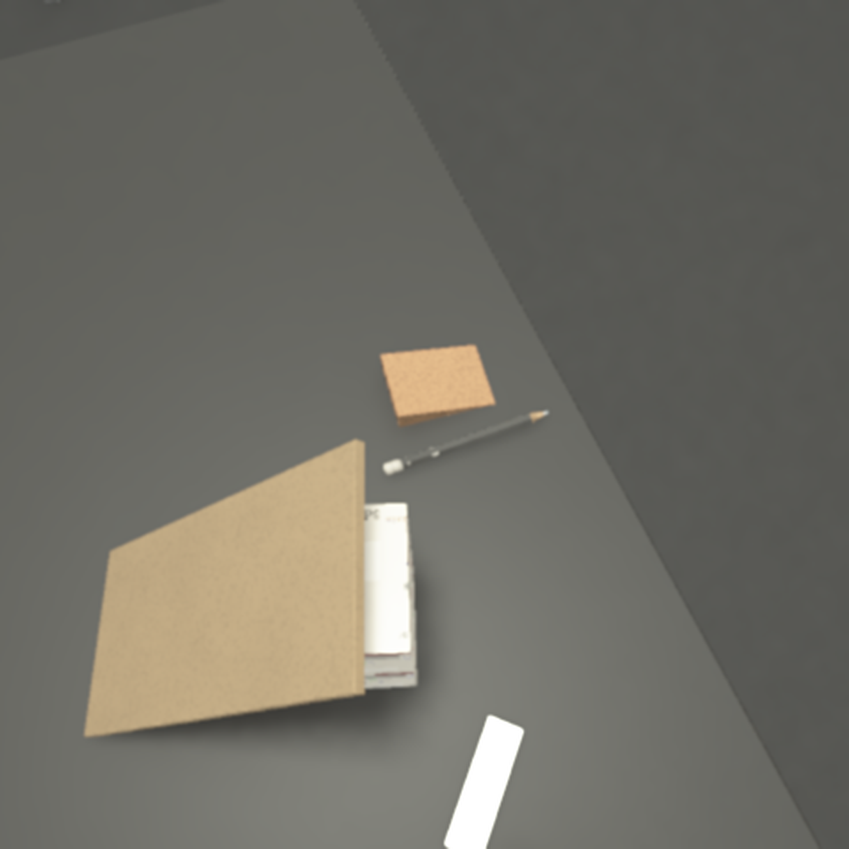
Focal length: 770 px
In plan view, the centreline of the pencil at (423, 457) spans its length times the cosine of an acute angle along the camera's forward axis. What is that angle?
71°
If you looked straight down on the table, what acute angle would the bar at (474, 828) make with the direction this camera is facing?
24°
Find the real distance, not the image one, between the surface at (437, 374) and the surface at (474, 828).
265 millimetres
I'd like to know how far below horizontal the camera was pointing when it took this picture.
65°
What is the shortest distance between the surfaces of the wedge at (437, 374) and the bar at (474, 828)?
183 millimetres
